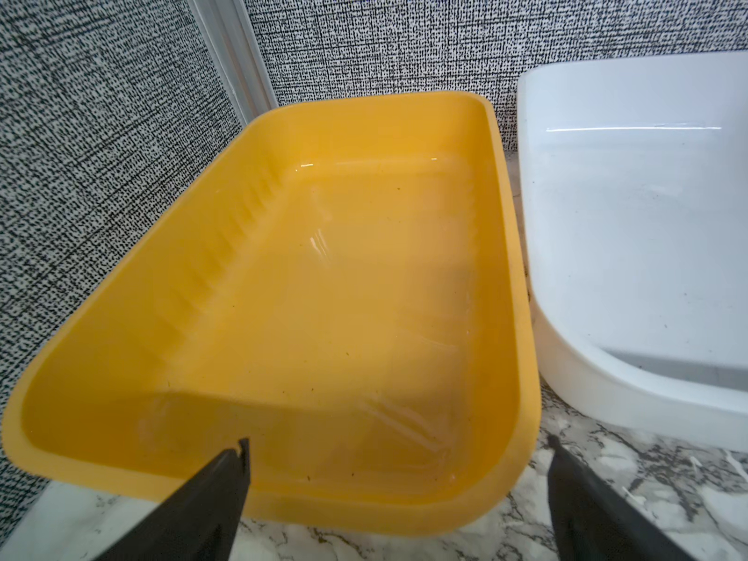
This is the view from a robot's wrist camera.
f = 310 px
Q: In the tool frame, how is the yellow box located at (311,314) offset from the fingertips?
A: Left by 2.2 in, down by 1.4 in, forward by 5.5 in.
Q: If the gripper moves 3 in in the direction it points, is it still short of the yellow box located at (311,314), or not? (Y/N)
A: Y.
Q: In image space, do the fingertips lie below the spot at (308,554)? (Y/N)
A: N.
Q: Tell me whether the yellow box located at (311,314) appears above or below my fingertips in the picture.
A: Above.
